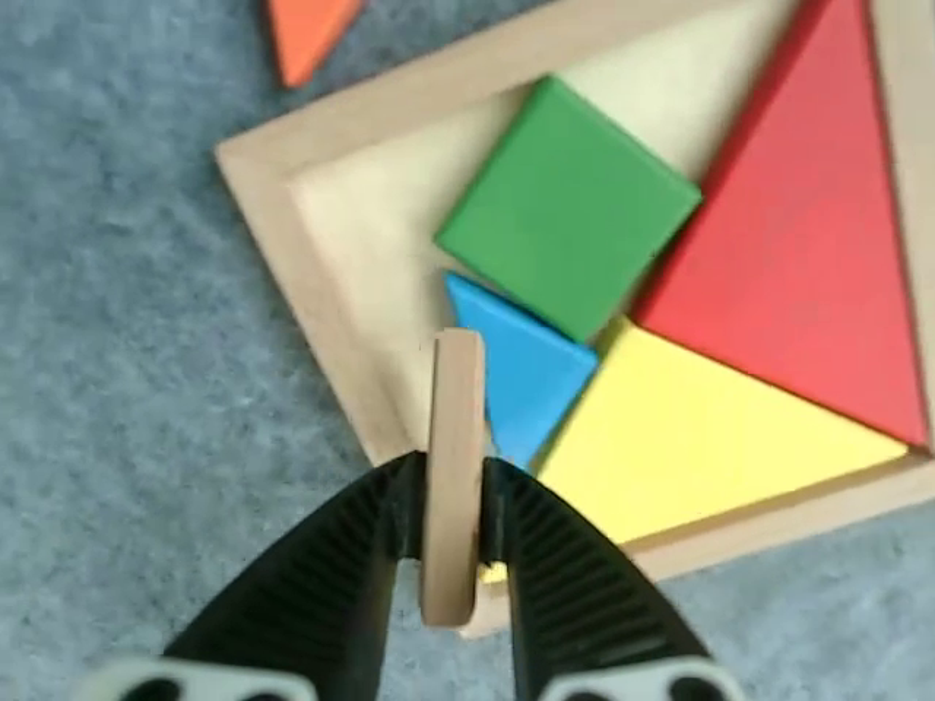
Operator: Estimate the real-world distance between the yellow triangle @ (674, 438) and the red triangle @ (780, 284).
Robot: roughly 4 cm
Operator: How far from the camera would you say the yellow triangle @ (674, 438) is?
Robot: roughly 14 cm
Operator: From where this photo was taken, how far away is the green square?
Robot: roughly 12 cm
